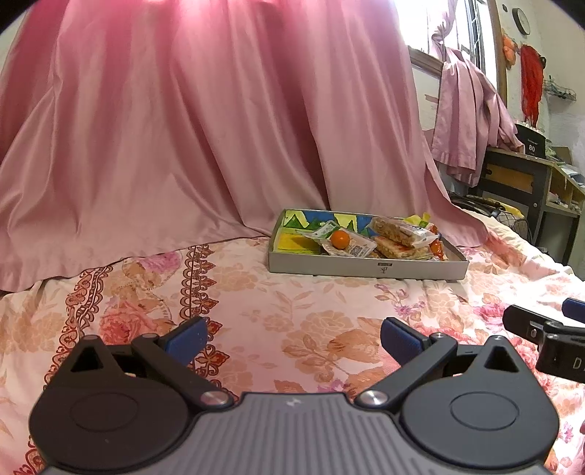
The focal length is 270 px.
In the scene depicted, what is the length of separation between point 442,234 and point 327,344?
0.446 m

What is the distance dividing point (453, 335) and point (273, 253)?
0.291 meters

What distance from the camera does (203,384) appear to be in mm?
64

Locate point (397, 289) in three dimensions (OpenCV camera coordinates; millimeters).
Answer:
(158, 57, 389)

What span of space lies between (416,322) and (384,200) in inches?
15.40

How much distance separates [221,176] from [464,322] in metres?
0.533

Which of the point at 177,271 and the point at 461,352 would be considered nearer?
the point at 461,352

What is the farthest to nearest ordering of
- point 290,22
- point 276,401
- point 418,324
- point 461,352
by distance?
point 290,22 > point 418,324 > point 461,352 > point 276,401

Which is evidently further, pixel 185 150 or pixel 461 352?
pixel 185 150

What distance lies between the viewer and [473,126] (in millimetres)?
719

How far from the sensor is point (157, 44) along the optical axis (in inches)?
16.51

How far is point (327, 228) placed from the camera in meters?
0.557

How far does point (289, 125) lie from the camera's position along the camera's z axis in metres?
0.577

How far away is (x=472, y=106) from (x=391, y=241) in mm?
723

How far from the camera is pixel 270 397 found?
5.9 cm

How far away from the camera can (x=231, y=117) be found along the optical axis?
1.636ft

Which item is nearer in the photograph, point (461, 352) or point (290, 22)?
point (461, 352)

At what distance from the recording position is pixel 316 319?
325 mm

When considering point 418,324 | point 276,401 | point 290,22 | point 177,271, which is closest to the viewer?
point 276,401

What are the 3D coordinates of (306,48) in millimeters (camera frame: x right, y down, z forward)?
(27, -439, 454)

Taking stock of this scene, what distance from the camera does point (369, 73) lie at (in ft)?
1.735

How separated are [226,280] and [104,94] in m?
0.471

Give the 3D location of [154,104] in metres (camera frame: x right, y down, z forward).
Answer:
(-0.318, -0.338, 0.485)
